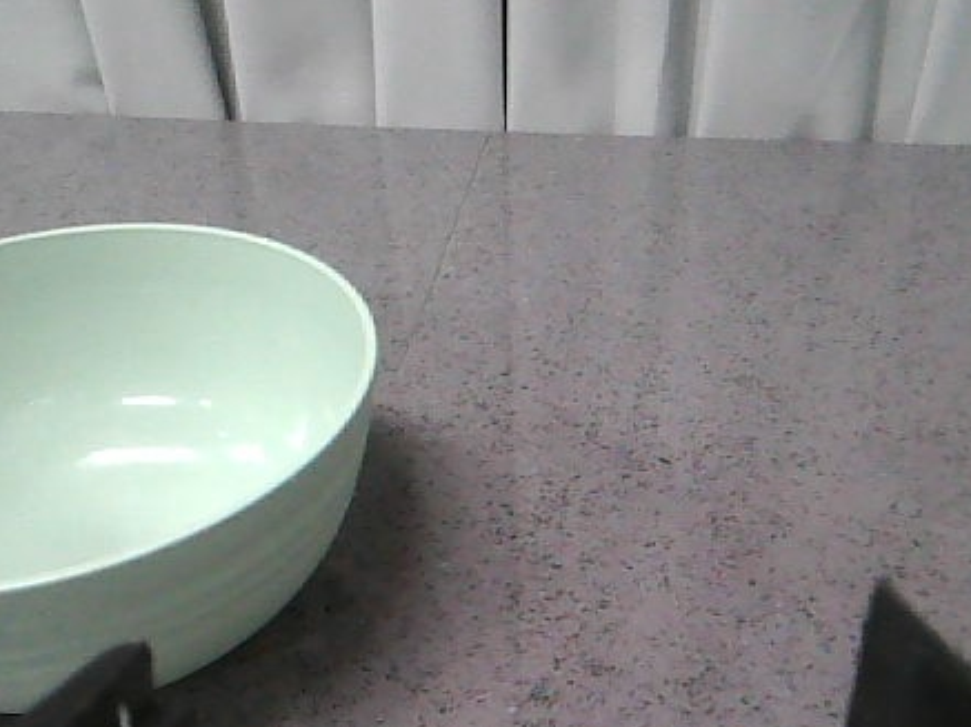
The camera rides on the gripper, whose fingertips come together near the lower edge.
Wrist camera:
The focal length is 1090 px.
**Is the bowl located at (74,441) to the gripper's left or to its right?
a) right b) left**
b)

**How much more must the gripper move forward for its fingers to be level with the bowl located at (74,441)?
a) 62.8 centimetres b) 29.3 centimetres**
b)

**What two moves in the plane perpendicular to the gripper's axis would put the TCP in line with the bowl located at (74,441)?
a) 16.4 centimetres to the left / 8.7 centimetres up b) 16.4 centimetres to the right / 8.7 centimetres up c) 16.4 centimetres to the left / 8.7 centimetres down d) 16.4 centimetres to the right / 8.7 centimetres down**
c)

